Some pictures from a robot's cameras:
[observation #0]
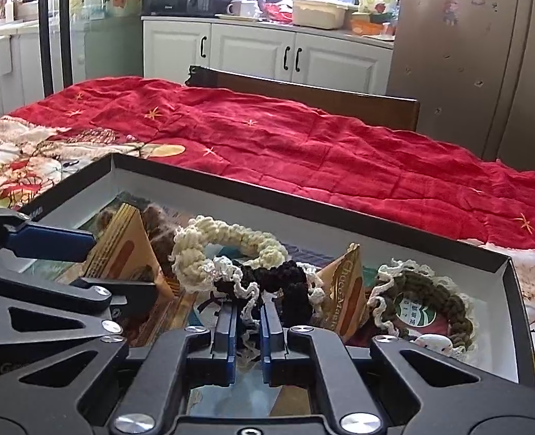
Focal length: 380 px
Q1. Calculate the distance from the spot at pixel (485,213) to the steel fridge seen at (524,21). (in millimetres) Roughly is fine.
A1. 1027

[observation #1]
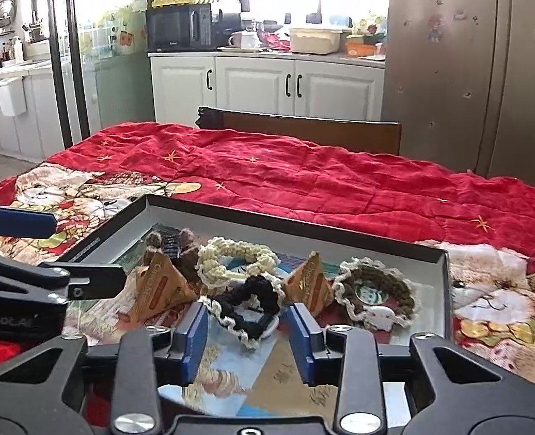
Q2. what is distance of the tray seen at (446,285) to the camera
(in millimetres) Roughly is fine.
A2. 283

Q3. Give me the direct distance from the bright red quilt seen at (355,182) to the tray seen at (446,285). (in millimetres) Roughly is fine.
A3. 256

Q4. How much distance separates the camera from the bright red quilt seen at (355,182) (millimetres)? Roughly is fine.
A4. 516

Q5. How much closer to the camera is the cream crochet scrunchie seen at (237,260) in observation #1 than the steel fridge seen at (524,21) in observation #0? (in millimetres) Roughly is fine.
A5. 555

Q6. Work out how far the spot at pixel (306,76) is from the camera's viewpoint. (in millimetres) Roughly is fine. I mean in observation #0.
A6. 1655

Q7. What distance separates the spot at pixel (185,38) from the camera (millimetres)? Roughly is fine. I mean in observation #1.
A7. 1910

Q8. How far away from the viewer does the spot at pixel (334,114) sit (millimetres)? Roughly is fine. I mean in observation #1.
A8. 1756

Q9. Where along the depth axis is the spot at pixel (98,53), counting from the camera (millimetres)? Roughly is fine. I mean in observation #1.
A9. 1826

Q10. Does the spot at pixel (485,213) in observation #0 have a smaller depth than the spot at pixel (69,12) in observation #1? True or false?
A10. true

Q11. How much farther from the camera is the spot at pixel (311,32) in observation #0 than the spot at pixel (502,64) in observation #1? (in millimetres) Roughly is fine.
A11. 501

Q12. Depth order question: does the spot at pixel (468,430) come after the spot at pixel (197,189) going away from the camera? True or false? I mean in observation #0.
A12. false

